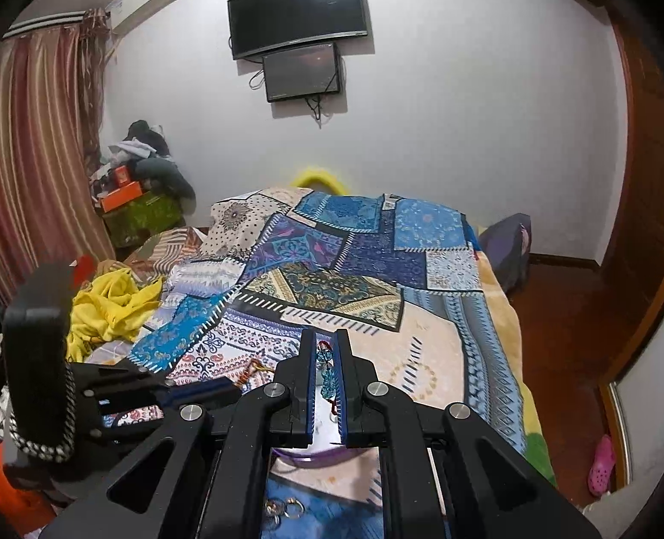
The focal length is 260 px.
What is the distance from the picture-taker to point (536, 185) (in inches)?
44.46

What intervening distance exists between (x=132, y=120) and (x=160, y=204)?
806 mm

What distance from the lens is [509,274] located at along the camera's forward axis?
3.636ft

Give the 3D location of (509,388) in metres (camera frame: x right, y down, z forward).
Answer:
(0.213, 0.138, 0.238)

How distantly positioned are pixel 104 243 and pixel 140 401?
1945mm

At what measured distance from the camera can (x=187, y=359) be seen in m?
0.28

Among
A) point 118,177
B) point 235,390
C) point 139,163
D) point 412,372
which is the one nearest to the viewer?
point 235,390

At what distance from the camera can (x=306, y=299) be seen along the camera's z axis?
1.253ft

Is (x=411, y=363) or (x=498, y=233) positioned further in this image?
(x=498, y=233)

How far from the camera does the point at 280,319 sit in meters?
0.36

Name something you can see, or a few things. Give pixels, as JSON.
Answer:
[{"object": "blue beaded bracelet", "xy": [326, 373]}]

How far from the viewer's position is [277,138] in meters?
1.33

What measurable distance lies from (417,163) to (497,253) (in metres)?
0.62

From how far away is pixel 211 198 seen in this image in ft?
5.30

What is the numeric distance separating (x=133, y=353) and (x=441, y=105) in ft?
4.89

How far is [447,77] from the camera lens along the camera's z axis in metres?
0.96

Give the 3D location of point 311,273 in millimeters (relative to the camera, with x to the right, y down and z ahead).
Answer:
(-33, 6, 429)

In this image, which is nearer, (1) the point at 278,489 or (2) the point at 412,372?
(1) the point at 278,489
